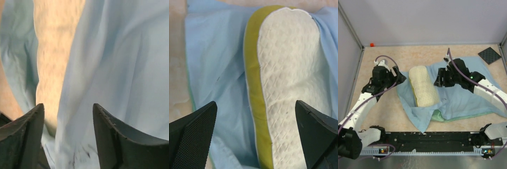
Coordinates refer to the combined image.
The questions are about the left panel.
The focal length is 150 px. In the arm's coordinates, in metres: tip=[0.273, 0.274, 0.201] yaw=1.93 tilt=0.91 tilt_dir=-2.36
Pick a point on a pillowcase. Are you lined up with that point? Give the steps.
Pillowcase: pixel (141, 63)
Going straight down, the gripper lands at: (98, 95)
Gap right in the image ≈ 0.060 m
Gap up in the image ≈ 0.047 m
Image right, in the arm's axes = (cos(yaw), sin(yaw)) = (cos(1.93), sin(1.93)) = (-0.352, 0.936)
Image up, in the arm's axes = (-sin(yaw), cos(yaw)) = (-0.936, -0.352)
Move = gap right * image right + gap up * image up = 0.060 * (-0.352, 0.936) + 0.047 * (-0.936, -0.352) = (-0.065, 0.040) m
Target = tip + move = (0.273, 0.274) + (-0.065, 0.040) = (0.208, 0.314) m
Length of the move = sqrt((-0.065)^2 + 0.040^2) = 0.076 m
Lined up (within 0.02 m)? 0.076 >= 0.02, so no
